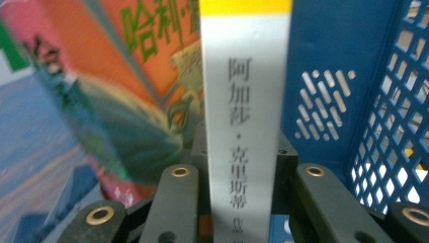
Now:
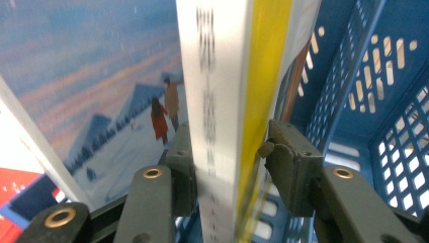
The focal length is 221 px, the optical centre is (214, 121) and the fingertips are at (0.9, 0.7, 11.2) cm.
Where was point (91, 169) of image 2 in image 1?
out of view
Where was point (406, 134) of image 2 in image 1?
[368, 160]
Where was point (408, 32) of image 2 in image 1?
[343, 64]
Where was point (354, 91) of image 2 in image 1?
[313, 122]
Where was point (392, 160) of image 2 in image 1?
[362, 188]
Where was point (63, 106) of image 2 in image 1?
out of view
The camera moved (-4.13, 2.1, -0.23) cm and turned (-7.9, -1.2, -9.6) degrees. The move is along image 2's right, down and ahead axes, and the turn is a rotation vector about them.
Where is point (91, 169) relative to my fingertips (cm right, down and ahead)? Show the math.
In image 1: out of view, so can't triangulate
Depth ≈ 14.5 cm
Right of the camera = (x − centre x) × depth ÷ focal length = (91 − 214) × 14.5 ÷ 221 = -8.1 cm
Down from the camera = (y − centre y) × depth ÷ focal length = (169 − 121) × 14.5 ÷ 221 = 3.1 cm
Offset = (right, down, depth) − fingertips = (-8.1, 3.1, 14.5) − (0.9, 0.7, 11.2) = (-9.0, 2.4, 3.3) cm
Would closing now pinch that exact spot? no
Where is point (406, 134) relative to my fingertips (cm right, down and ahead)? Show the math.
In image 1: (368, 160)
Lens distortion: small
With the camera's turn undone = (368, 160) rotated by (7.9, 1.2, 9.6) degrees = (365, 155)
Disparity in x = 365 − 406 = -41 px
Pixels from centre = 365 − 214 = 151 px
Depth = (focal length × move right − pixels from centre × move ahead) ÷ disparity = (221 × (-4.13) − 151 × (-0.23)) ÷ (-41) = (-912.73 − (-34.73)) ÷ (-41) = -878 ÷ (-41) = 21.4 cm
Right of the camera ≈ 18.8 cm
Down from the camera ≈ 1.2 cm
Offset = (right, down, depth) − fingertips = (18.8, 1.2, 21.4) − (0.9, 0.7, 11.2) = (17.9, 0.5, 10.2) cm
Would closing now pinch that exact spot? no
